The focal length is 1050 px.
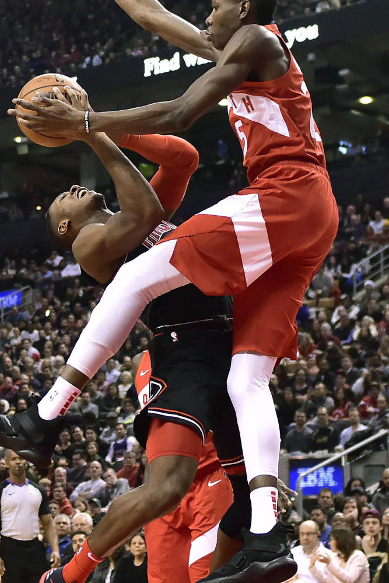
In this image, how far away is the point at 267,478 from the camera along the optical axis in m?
4.03

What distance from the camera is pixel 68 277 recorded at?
24.3 meters

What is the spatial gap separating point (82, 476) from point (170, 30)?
958cm

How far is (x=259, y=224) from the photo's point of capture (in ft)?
13.0

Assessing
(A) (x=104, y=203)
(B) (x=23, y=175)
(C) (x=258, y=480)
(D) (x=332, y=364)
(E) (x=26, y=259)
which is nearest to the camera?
(C) (x=258, y=480)

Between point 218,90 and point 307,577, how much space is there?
6332mm

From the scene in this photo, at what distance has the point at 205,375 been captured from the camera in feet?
14.0

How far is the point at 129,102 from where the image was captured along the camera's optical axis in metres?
27.9

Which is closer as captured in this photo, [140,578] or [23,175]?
[140,578]

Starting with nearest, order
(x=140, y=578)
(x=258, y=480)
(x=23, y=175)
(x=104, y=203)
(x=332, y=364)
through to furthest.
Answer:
1. (x=258, y=480)
2. (x=104, y=203)
3. (x=140, y=578)
4. (x=332, y=364)
5. (x=23, y=175)

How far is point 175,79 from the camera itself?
85.2 feet

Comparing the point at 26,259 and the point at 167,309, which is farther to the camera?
the point at 26,259

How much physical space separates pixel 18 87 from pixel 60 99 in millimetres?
23101

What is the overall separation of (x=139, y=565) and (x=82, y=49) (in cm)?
2020

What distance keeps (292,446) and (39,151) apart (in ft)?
67.0

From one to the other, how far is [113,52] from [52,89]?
22960 mm

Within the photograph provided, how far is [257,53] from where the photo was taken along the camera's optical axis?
402 cm

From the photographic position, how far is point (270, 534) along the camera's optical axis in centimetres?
392

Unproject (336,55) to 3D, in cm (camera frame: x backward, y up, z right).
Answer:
(-2508, 564, 338)

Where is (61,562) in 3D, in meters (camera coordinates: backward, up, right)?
(-10.32, -2.66, -1.31)

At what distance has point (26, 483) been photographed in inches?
373

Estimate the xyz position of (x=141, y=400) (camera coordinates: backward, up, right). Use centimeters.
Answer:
(-510, -53, -26)

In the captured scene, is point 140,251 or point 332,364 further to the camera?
point 332,364
